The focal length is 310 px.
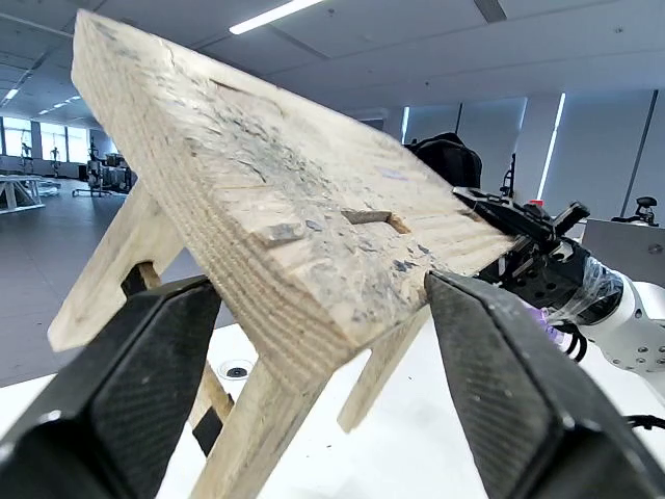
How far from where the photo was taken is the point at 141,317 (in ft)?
0.214

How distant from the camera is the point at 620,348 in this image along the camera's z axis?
26.2cm

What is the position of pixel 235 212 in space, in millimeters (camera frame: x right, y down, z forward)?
(-25, -14, 82)

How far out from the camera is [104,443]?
0.174 feet

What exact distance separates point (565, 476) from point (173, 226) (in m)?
0.125

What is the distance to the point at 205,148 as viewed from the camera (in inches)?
3.46

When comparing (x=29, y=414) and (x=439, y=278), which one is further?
(x=439, y=278)

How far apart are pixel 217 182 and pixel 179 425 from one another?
0.205 feet

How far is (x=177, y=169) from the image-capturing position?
8.8cm

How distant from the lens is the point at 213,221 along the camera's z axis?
8.1cm

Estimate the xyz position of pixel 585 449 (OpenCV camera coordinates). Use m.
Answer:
(0.055, 0.040, 0.068)

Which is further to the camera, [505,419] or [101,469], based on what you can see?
[505,419]

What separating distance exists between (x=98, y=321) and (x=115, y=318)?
18.0cm

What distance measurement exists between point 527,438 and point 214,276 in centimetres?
8.7

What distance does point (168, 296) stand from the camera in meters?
0.072

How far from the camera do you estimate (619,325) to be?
255mm

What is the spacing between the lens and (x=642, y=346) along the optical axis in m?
0.256

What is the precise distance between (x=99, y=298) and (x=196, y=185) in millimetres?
109

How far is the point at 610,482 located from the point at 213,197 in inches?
4.42

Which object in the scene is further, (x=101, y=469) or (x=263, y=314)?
(x=263, y=314)

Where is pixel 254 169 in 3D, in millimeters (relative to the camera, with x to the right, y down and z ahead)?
(-25, -31, 100)
